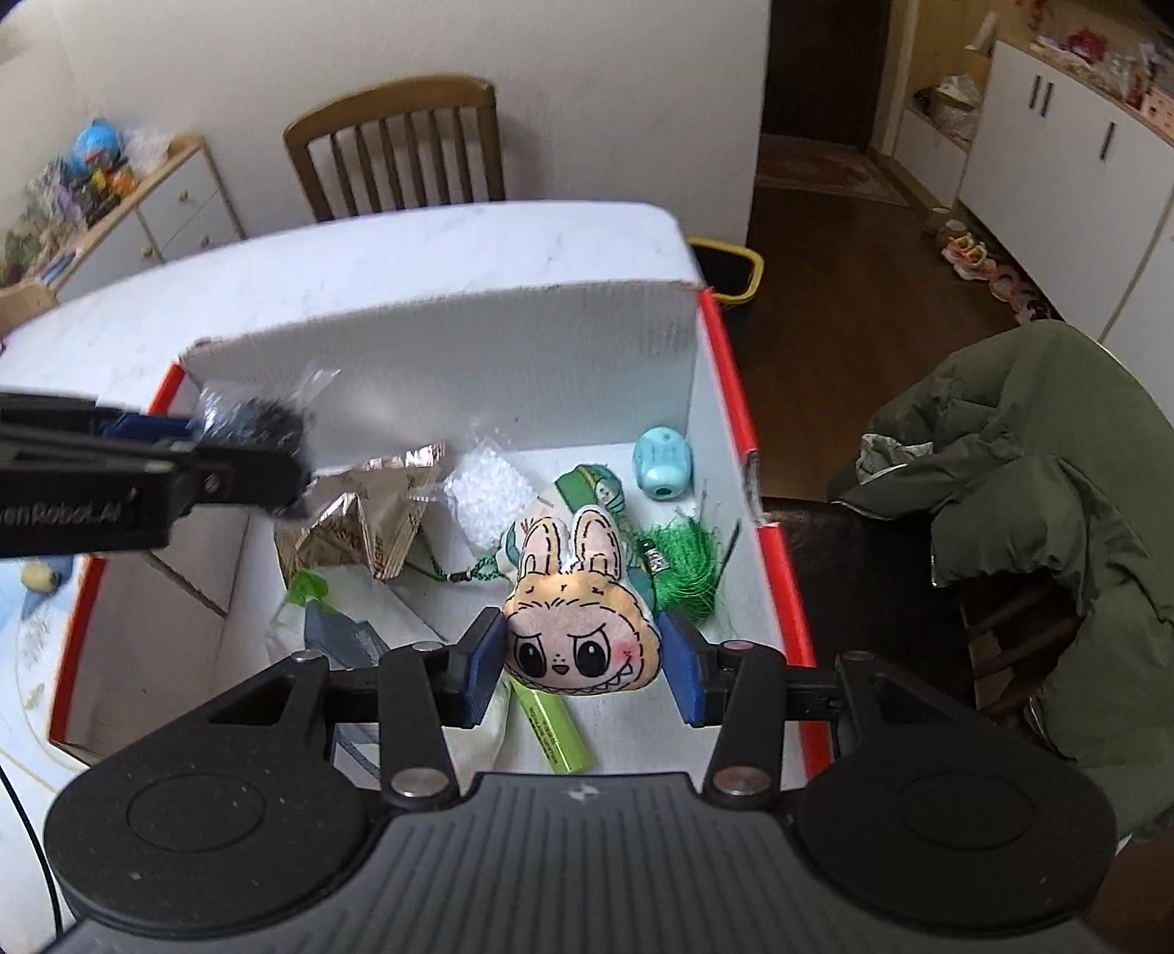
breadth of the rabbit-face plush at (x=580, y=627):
0.035m
